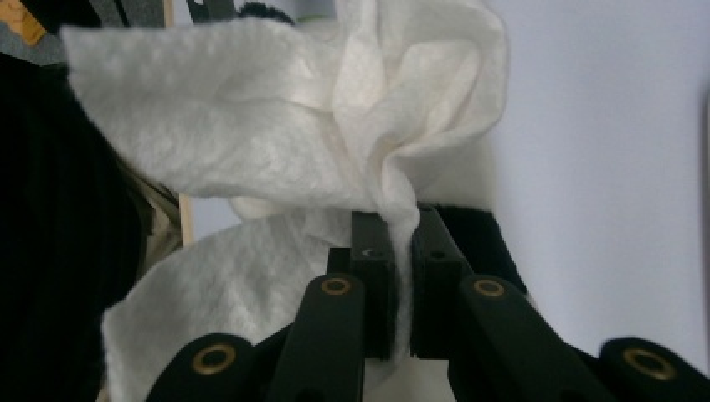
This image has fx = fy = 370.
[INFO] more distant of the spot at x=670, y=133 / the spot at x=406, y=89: the spot at x=670, y=133
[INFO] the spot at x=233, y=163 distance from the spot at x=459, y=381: 0.086 metres
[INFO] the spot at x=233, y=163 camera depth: 0.113 metres
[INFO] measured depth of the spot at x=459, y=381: 0.071 metres
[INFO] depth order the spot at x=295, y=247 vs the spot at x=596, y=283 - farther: the spot at x=596, y=283
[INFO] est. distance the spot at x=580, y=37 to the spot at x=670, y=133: 0.091 metres
